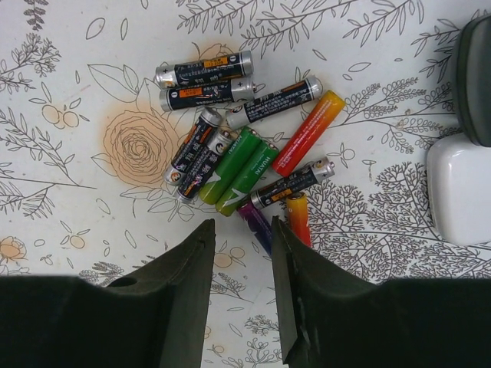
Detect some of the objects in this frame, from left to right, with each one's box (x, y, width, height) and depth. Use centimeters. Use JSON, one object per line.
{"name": "black battery", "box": [156, 51, 97, 37], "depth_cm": 12.5}
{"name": "black battery", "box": [160, 77, 95, 34], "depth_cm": 12.9}
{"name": "black battery", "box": [164, 108, 58, 78], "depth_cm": 13.6}
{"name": "black battery", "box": [176, 131, 56, 72], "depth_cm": 14.3}
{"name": "green battery", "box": [199, 127, 63, 78], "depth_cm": 14.0}
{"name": "green battery", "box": [216, 141, 63, 75], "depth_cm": 14.4}
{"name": "black battery", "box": [226, 75, 96, 55], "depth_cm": 12.7}
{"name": "purple battery", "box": [237, 201, 35, 55], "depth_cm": 15.5}
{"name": "black battery", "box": [250, 157, 84, 52], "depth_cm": 14.1}
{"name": "red orange battery", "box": [272, 90, 73, 86], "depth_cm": 12.8}
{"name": "red orange battery", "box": [286, 192, 26, 56], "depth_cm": 14.8}
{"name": "white plastic case", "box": [427, 133, 64, 113], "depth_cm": 12.8}
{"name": "dark green case", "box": [451, 15, 40, 132], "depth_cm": 10.6}

